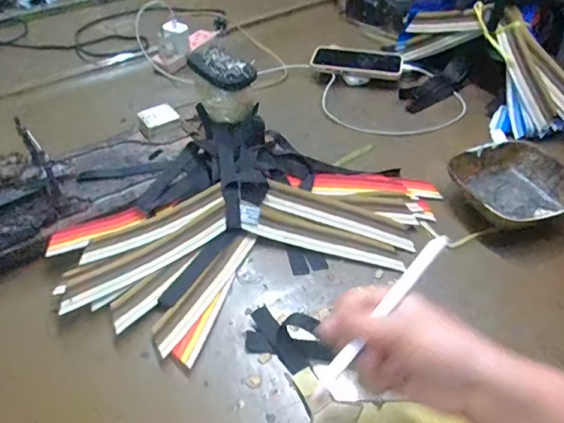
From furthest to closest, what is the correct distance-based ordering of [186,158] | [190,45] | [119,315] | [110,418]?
1. [190,45]
2. [186,158]
3. [119,315]
4. [110,418]

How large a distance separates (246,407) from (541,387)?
0.720 ft

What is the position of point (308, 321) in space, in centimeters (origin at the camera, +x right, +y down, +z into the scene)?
(2.4, 9.7, 41.1)

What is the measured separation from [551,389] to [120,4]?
1240mm

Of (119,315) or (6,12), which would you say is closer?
(119,315)

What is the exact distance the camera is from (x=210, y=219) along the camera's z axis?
1.703ft

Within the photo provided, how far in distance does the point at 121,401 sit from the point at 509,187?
48.7cm

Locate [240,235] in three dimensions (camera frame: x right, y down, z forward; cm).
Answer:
(-4.6, 2.6, 51.3)

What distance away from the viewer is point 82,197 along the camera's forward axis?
0.537 m

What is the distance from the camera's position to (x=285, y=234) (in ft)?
1.698

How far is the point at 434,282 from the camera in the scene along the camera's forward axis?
1.562ft

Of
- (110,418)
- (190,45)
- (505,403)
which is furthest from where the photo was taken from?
(190,45)

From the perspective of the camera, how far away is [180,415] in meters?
0.377

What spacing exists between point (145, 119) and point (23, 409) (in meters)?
0.384

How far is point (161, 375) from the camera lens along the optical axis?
404 mm

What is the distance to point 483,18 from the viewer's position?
2.260 ft

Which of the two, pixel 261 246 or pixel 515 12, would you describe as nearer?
pixel 261 246

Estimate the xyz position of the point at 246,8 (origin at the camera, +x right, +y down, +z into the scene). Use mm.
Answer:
(-103, -585, 1329)

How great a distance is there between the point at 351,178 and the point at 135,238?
265mm

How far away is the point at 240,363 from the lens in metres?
0.410

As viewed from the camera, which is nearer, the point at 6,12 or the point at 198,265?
the point at 198,265

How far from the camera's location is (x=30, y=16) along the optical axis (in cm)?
108.9

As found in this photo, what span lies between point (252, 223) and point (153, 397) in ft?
0.678
